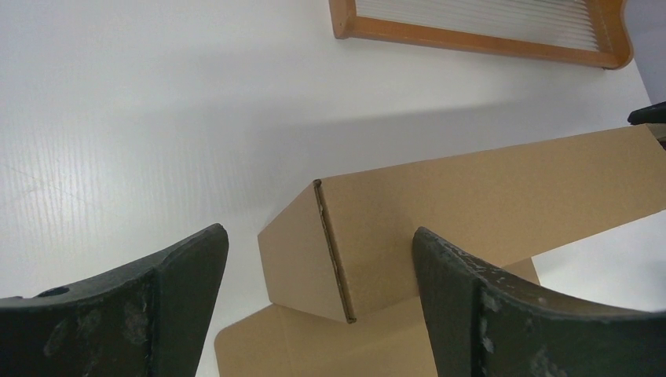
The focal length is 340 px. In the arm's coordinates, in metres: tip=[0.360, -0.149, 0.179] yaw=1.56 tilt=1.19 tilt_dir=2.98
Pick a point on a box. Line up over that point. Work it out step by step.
Box: at (519, 199)
Where the gripper would land: (315, 231)
Gap right in the image ≈ 0.113 m
Gap up in the image ≈ 0.022 m
Image right, in the arm's axes = (cos(yaw), sin(yaw)) = (cos(1.56), sin(1.56)) = (0.011, 1.000)
Image up, in the arm's axes = (-sin(yaw), cos(yaw)) = (-1.000, 0.011)
Move = gap right * image right + gap up * image up = 0.113 * (0.011, 1.000) + 0.022 * (-1.000, 0.011) = (-0.021, 0.113) m
New position = tip + move = (0.360, -0.149) + (-0.021, 0.113) = (0.339, -0.036) m
Length of the move = sqrt((-0.021)^2 + 0.113^2) = 0.115 m
Lined up before moving (within 0.02 m)? 0.115 >= 0.02, so no
